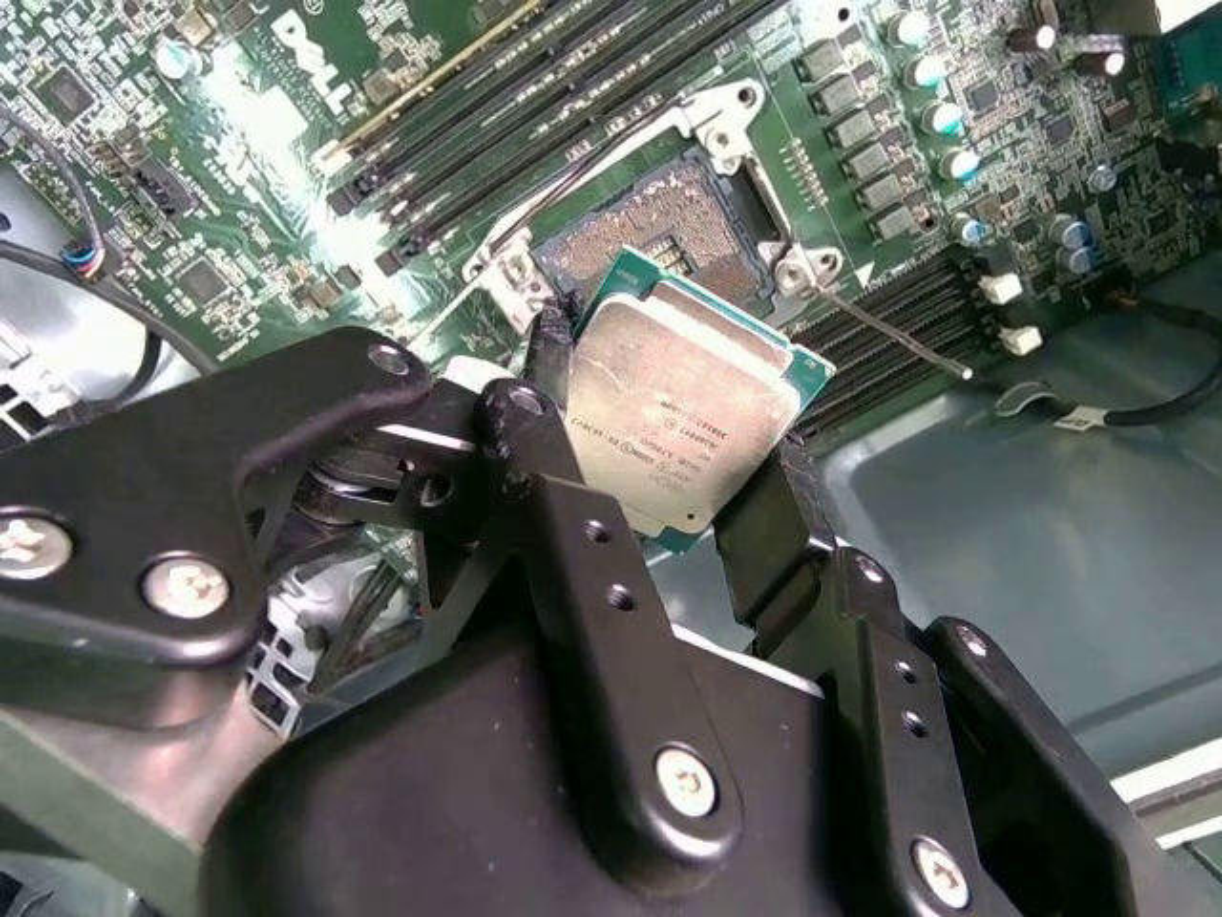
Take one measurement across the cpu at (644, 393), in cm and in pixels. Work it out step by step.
True size ≈ 4.2 cm
Edges: (571, 351), (760, 462)
Size in the image = √((760 - 571)² + (462 - 351)²) = 219 px
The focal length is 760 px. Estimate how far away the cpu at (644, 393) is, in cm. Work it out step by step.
Distance = focal length · true size / size in the image = 760 · 4.2 / 219 = 14.6 cm
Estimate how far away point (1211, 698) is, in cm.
14.9
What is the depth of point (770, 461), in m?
0.146
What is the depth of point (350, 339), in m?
0.104
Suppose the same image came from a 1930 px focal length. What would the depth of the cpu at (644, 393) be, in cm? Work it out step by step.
Distance = focal length · true size / size in the image = 1930 · 4.2 / 219 = 37.0 cm
